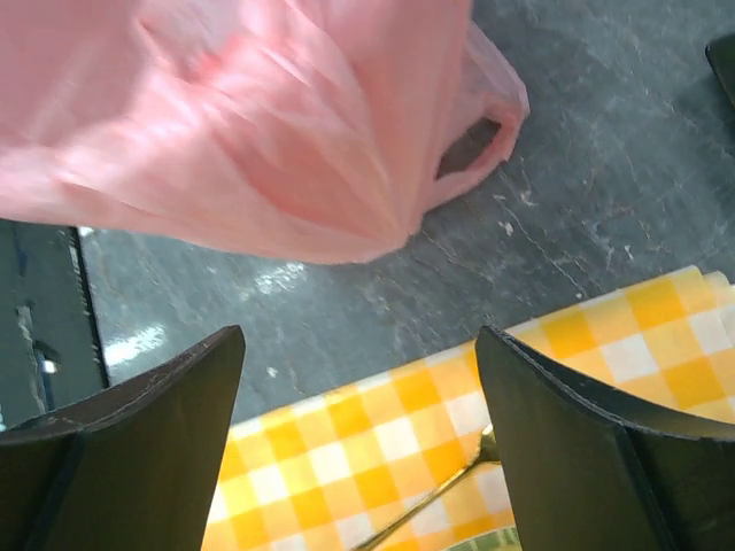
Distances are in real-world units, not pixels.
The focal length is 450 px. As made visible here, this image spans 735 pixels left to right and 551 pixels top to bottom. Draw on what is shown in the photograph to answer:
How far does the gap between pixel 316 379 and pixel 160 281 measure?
16.4 cm

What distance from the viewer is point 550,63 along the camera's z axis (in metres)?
0.315

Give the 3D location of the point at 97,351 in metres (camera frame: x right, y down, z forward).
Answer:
(-0.236, 0.066, 0.391)

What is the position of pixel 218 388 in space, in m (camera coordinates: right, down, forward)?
(-0.041, 0.031, 0.126)

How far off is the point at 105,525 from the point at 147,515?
1.4cm

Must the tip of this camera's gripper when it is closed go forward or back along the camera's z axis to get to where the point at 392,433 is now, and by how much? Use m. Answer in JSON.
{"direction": "forward", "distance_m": 0.159}

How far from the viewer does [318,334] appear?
337mm

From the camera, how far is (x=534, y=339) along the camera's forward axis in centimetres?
28.7

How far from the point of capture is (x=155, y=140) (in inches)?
4.46

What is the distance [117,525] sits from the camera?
0.076 metres

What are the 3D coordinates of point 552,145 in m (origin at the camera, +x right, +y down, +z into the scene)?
(0.129, -0.091, 0.308)

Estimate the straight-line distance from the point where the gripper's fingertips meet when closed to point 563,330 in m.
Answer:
0.185

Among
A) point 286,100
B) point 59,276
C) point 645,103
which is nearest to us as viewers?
point 286,100

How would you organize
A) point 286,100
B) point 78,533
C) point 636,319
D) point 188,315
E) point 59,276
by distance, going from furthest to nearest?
point 59,276, point 188,315, point 636,319, point 286,100, point 78,533

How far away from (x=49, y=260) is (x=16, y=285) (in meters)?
0.044

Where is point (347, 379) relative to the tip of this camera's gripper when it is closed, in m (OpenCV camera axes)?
(-0.011, 0.054, 0.178)

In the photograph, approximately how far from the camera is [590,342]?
0.278 meters

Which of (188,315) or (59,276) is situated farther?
(59,276)

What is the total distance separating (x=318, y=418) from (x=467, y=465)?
107 mm

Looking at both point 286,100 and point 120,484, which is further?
point 286,100

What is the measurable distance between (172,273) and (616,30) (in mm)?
383

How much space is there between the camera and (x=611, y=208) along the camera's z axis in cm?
29.3

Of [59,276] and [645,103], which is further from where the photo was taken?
[59,276]

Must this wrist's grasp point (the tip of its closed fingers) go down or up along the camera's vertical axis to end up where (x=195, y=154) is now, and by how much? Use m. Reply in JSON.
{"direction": "up", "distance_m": 0.052}

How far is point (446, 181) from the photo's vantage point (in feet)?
1.041

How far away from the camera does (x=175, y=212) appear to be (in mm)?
125

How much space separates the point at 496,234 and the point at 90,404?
0.273 metres
